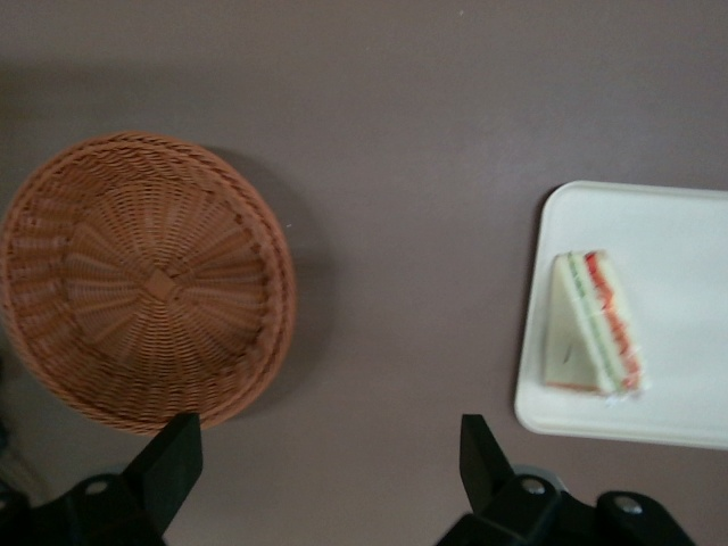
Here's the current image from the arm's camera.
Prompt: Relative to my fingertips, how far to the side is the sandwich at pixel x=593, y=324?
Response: Right: 229 mm

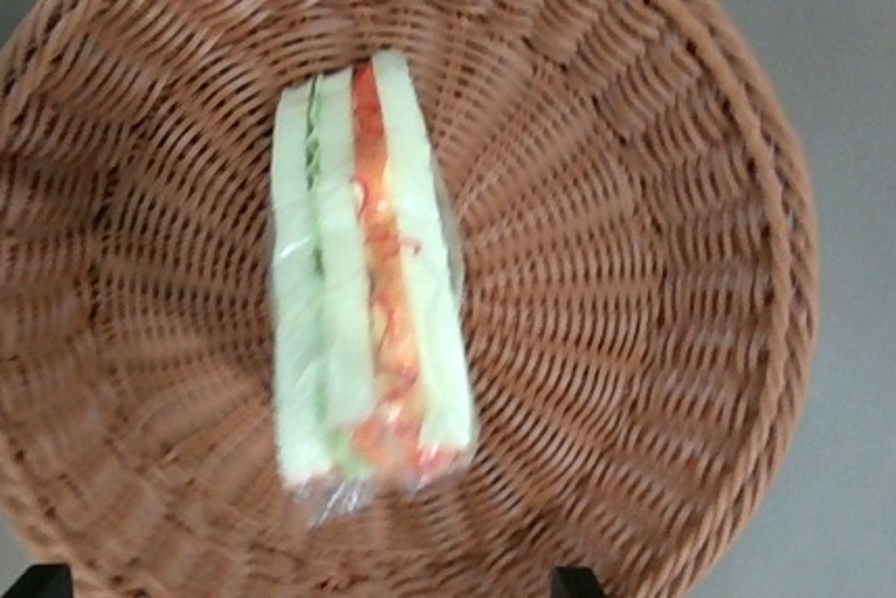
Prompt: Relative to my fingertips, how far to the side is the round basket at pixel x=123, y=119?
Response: Left: 80 mm

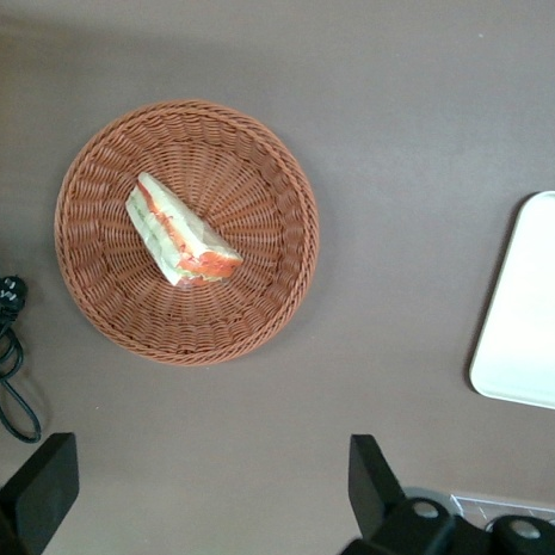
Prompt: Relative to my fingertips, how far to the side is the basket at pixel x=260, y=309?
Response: Right: 25 mm

